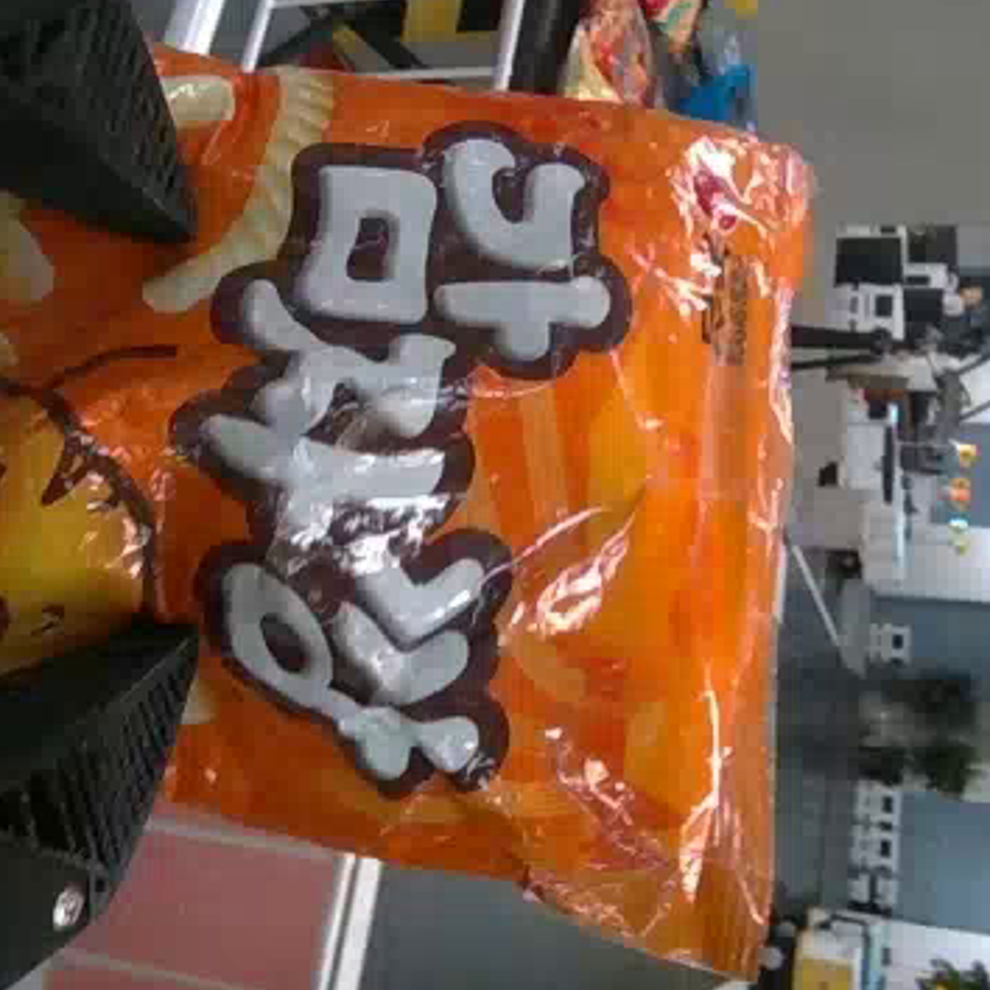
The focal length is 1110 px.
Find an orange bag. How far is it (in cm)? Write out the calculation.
Pixel: (611, 515)
Opposite edges: (197, 810), (287, 69)
Span in pixels = sqrt((287 - 197)^2 + (810 - 69)^2) = 746 px
True span ≈ 11.9 cm
Distance = focal length * true span / span in pixels = 1110 * 11.9 / 746 = 17.7 cm
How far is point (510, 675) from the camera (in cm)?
16.6
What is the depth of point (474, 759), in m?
0.163
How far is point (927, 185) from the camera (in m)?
2.158
